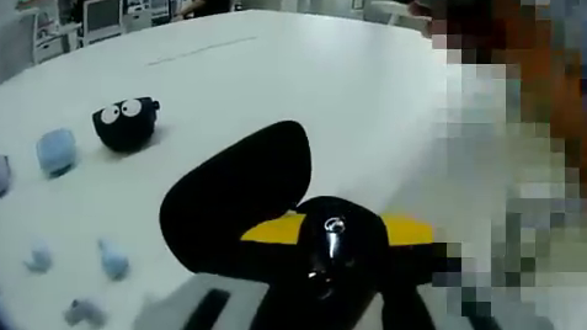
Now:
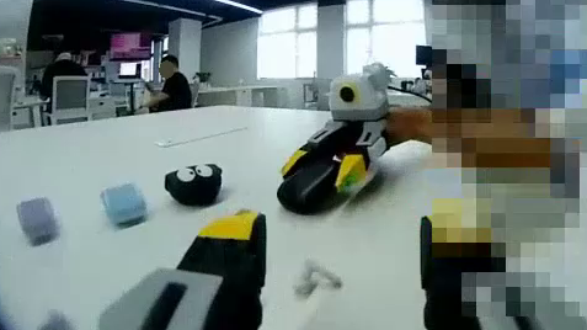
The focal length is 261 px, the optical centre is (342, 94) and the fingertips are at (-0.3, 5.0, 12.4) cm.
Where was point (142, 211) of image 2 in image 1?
[70, 158]
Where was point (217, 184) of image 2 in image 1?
[150, 122]
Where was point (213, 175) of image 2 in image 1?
[142, 112]
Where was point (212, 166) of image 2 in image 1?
[144, 101]
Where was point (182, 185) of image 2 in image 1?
[104, 127]
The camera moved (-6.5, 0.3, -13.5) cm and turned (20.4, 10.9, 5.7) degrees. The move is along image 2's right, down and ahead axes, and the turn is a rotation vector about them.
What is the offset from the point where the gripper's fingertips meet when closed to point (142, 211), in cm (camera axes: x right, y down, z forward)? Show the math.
Match in image 1: (70, 158)
Lens distortion: too large to triangulate
Depth ≈ 18.7 cm
Right of the camera ≈ -20.5 cm
Down from the camera ≈ 11.9 cm
Offset = (right, down, depth) − fingertips = (-20.5, 11.9, 18.7) − (-0.3, 5.0, 12.4) = (-20.2, 6.9, 6.3) cm
Would closing now pinch that exact spot? no
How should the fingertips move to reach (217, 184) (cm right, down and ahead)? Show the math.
Match in image 1: (150, 122)
Lens distortion: too large to triangulate
Depth ≈ 26.7 cm
Right of the camera ≈ -14.7 cm
Down from the camera ≈ 10.4 cm
Offset = (right, down, depth) − fingertips = (-14.7, 10.4, 26.7) − (-0.3, 5.0, 12.4) = (-14.4, 5.4, 14.3) cm
Would closing now pinch that exact spot? no
